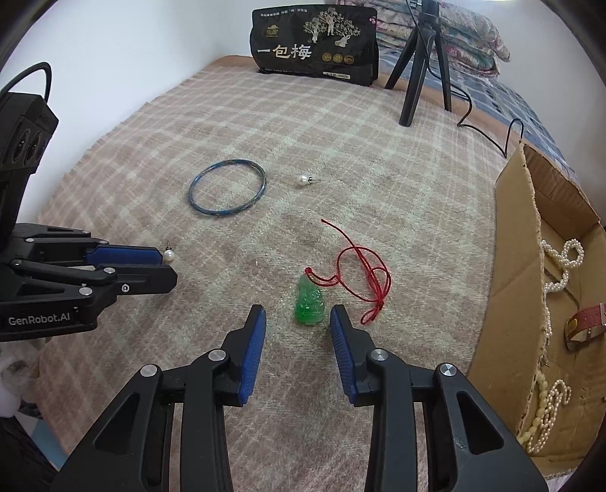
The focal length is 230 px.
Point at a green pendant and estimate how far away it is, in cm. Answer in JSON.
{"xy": [310, 303], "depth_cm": 13.0}
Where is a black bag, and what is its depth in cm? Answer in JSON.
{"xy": [348, 53], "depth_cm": 26.6}
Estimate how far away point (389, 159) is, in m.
0.197
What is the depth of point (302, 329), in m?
0.126
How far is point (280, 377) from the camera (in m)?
0.113
